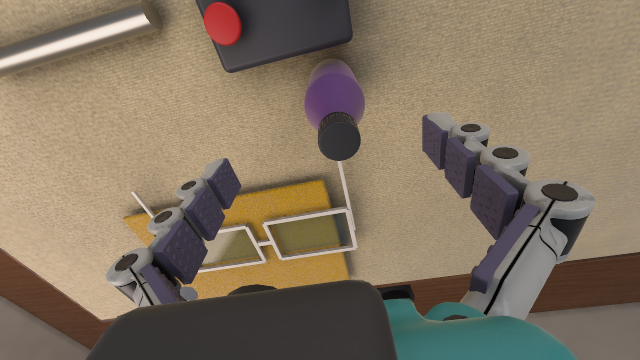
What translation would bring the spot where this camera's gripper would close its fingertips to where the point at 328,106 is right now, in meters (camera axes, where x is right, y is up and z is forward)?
(0.005, 0.042, 0.045)

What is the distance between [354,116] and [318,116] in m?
0.030

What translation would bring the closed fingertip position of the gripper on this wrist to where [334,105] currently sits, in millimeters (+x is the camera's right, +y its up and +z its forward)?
(9, 43, 44)

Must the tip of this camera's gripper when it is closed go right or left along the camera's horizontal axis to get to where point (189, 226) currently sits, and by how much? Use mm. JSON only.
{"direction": "left", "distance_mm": 60}

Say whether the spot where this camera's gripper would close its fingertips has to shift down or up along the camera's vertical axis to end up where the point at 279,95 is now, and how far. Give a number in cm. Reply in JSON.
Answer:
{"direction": "up", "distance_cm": 10.1}

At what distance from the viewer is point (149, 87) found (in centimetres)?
33.2

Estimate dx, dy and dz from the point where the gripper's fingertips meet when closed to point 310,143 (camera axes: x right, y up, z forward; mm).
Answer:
(-17, 40, 227)

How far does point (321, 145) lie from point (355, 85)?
0.085 metres

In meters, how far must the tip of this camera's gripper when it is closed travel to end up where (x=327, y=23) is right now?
0.174

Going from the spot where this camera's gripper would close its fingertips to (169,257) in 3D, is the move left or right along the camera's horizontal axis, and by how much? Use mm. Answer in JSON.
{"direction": "left", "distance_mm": 61}

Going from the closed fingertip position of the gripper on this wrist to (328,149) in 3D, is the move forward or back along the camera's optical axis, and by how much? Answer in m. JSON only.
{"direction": "forward", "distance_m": 0.022}

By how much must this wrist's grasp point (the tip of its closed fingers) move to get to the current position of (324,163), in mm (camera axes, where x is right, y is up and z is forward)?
(5, 11, 246)

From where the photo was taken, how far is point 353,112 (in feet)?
0.652

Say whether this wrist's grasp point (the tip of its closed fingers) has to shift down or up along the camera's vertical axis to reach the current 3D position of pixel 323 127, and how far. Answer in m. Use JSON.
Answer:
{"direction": "up", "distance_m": 0.020}

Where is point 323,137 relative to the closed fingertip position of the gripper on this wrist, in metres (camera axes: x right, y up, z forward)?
(0.000, 0.013, 0.017)

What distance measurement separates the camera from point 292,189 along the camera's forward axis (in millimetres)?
402

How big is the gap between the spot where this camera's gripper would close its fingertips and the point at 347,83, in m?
0.097

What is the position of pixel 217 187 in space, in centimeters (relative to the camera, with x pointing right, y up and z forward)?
(-5.7, -0.4, 13.5)

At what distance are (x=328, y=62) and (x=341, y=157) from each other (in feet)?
0.527

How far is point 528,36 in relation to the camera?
0.968 ft
